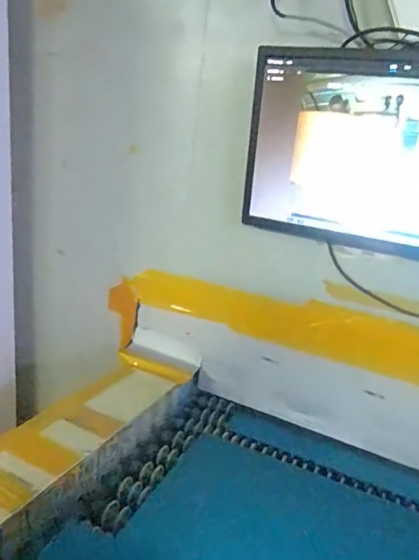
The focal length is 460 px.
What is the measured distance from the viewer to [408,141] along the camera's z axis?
738 millimetres

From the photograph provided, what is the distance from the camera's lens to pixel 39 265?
116.2 centimetres

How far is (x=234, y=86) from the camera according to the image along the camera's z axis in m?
0.891

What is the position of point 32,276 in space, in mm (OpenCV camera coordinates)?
(-453, -8, 1171)

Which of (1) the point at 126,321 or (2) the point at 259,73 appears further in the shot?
(1) the point at 126,321

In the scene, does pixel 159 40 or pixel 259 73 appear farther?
pixel 159 40

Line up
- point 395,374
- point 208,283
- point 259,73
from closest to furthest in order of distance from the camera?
point 259,73 → point 395,374 → point 208,283

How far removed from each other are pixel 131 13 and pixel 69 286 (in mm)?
623

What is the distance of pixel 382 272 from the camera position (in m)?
0.835

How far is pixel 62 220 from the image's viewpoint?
3.749 feet

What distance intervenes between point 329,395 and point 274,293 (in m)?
0.233

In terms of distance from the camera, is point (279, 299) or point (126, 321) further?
point (126, 321)

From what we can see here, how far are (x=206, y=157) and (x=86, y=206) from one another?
1.109ft

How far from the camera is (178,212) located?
102.7cm

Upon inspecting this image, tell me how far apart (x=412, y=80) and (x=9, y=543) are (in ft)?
2.827

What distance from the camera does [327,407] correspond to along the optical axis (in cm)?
94.1

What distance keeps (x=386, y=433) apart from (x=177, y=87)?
808mm

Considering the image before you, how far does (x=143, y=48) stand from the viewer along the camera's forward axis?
988 millimetres

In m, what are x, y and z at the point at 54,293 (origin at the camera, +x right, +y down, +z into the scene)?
(-0.390, 0.035, 1.151)

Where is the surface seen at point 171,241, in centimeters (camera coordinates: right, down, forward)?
(-8.8, -8.7, 104.8)

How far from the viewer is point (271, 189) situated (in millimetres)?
852

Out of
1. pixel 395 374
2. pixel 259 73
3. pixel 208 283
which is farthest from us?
pixel 208 283

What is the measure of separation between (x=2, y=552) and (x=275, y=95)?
797 mm
